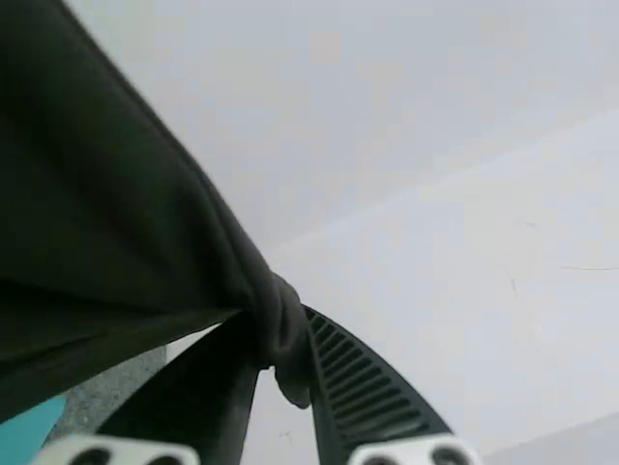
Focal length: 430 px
If I'm looking through this camera, how far away is pixel (267, 54)?
(1) 0.515 meters
(2) 1.189 meters
(3) 0.782 meters
=> (1)
Is pixel (604, 306) nearer to the camera than pixel (545, 216), or the other way round?
(1) pixel (604, 306)
(2) pixel (545, 216)
=> (1)
Say the depth of pixel (212, 418).
(1) 0.149 meters
(2) 0.084 meters
(3) 0.264 meters
=> (2)
